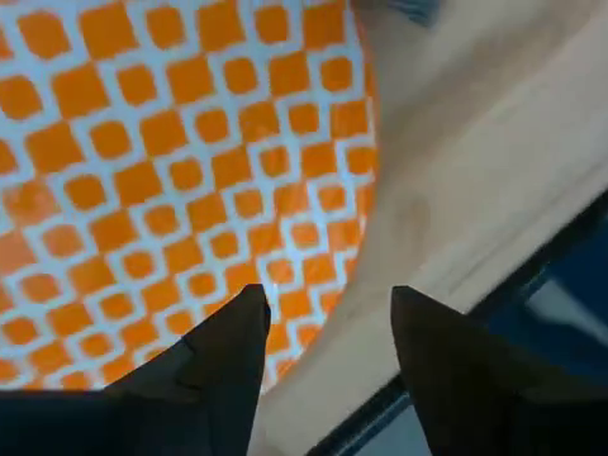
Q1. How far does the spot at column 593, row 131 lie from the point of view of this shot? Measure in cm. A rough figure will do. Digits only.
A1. 20

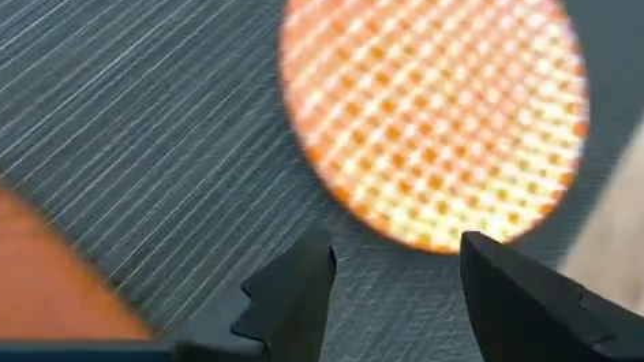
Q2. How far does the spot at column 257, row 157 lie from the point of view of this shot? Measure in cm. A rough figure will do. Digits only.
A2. 25

